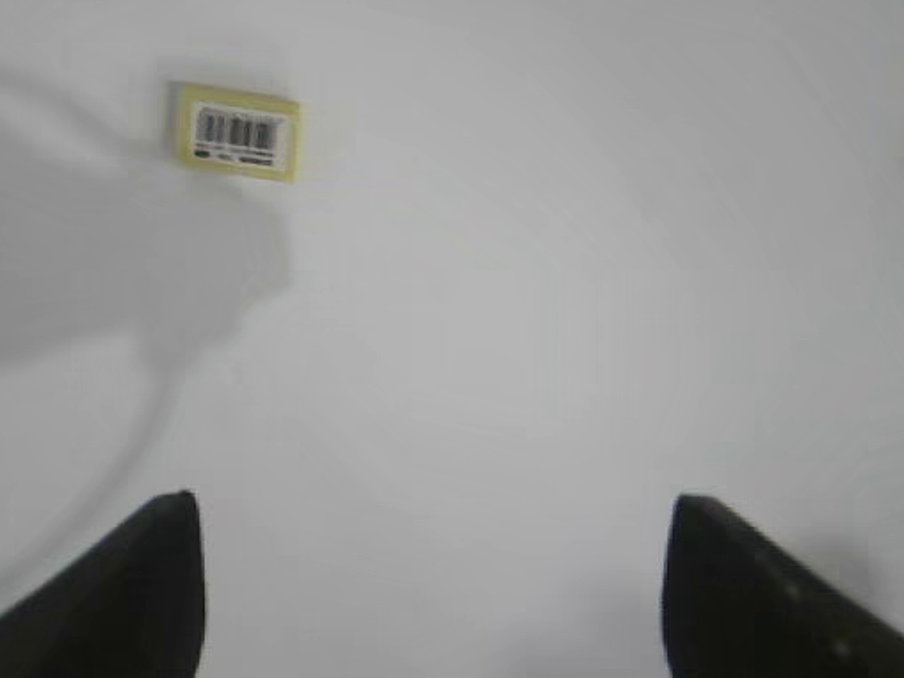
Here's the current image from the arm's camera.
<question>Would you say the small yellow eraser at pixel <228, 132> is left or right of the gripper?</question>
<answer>Left.</answer>
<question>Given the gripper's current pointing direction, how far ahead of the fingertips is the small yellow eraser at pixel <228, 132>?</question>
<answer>140 mm.</answer>
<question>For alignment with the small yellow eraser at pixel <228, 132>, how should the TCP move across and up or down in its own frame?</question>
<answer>Left 54 mm, then up 39 mm.</answer>
